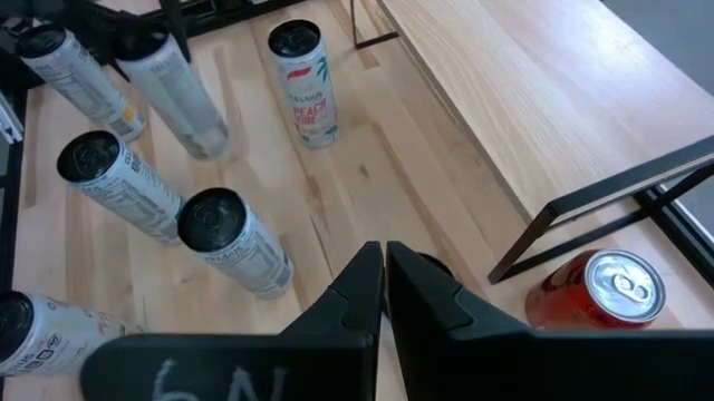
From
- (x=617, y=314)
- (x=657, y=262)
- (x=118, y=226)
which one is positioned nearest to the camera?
(x=617, y=314)

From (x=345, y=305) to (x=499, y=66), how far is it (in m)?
0.33

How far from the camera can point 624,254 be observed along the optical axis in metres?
0.28

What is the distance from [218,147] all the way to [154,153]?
0.347 ft

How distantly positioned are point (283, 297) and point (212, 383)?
38.1 cm

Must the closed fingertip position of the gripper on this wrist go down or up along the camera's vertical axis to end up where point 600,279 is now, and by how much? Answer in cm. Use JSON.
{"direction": "down", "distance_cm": 4.3}

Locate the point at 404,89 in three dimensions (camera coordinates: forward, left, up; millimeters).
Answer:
(523, -71, 156)

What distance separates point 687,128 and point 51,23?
640 mm

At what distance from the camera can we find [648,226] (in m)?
0.40

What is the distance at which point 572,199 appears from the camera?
0.24 meters

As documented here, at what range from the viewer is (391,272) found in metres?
0.09

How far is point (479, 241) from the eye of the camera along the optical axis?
0.41m

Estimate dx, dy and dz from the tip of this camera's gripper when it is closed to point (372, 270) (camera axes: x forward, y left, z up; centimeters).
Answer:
(-2.6, 0.7, 0.2)

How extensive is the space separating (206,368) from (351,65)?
56.5 centimetres

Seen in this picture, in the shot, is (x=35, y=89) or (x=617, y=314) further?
(x=35, y=89)

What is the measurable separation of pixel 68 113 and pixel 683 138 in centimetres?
76.1

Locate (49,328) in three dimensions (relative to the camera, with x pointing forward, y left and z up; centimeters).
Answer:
(26.5, 22.5, -9.6)

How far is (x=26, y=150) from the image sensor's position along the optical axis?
1.735 feet

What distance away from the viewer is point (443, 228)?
1.382ft

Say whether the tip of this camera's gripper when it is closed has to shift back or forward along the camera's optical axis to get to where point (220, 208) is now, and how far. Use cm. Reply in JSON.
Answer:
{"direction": "forward", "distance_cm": 17.3}

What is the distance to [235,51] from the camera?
23.20 inches

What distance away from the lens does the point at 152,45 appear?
33.6 centimetres

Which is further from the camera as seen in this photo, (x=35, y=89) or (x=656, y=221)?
(x=35, y=89)

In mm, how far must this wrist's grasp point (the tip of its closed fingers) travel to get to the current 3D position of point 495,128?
235

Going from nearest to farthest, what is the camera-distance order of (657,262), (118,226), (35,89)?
(657,262), (118,226), (35,89)

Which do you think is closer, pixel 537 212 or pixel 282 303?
pixel 537 212

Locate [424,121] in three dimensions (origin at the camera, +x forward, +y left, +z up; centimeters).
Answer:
(49.3, -9.4, 10.3)
